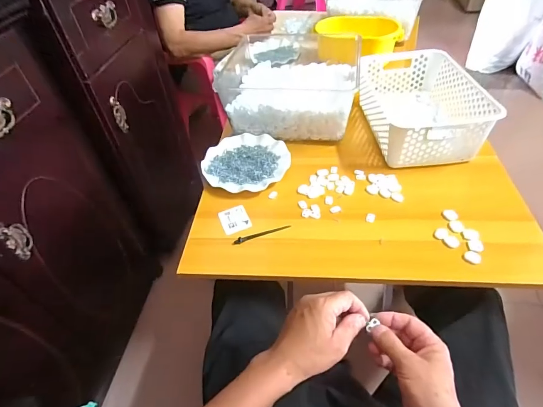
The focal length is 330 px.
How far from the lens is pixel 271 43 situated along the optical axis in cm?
115.4

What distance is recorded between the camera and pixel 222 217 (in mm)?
629

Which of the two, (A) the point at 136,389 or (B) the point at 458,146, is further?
(A) the point at 136,389

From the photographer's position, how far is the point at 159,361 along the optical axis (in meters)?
0.902

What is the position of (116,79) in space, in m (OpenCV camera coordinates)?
(-0.371, -0.298, 0.802)

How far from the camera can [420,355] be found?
38.2 cm

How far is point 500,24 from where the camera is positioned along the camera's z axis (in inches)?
71.72

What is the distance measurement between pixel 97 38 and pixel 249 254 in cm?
58.1

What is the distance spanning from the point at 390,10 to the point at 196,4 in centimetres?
65.0

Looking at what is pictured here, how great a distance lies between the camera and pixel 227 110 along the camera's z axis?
0.742m

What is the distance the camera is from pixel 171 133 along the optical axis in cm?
108.6

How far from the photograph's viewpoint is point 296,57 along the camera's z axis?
3.442 feet

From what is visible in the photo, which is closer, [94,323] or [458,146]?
[458,146]

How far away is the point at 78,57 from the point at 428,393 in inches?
31.70

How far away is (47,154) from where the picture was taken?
25.59 inches

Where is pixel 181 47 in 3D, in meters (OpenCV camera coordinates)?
(-0.300, -0.520, 1.110)

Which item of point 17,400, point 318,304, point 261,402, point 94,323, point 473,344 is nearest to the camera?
point 261,402

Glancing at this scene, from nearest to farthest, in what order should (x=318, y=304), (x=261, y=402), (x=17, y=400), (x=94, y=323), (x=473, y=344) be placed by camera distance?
(x=261, y=402)
(x=318, y=304)
(x=473, y=344)
(x=17, y=400)
(x=94, y=323)

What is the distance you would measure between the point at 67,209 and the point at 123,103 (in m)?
0.297

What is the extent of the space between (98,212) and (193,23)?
762 millimetres

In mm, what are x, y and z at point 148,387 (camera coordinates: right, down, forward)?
(-322, 479, 870)

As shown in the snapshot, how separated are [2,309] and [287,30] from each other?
120.5 centimetres

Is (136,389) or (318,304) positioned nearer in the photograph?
(318,304)
